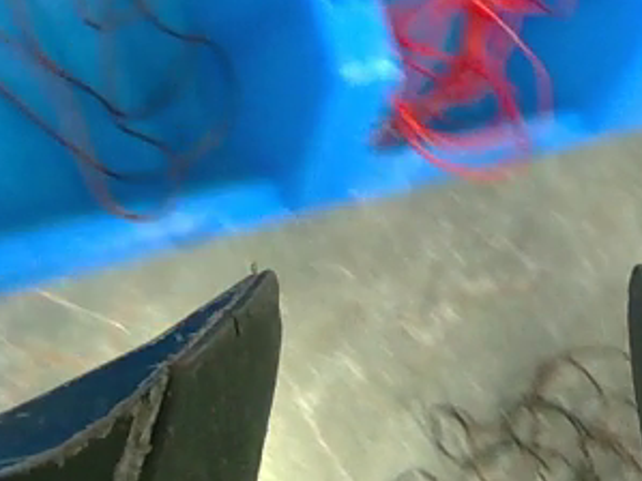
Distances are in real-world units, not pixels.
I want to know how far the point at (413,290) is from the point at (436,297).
That's roughly 0.013 m.

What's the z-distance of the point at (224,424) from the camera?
0.117 m or so.

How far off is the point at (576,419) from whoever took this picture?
Its depth is about 0.422 m.

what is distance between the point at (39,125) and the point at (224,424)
Roughly 0.236 m in a straight line.

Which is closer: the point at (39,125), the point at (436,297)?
Going with the point at (39,125).

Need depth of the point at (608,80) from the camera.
Approximately 0.352 m.

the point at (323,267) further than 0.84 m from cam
no

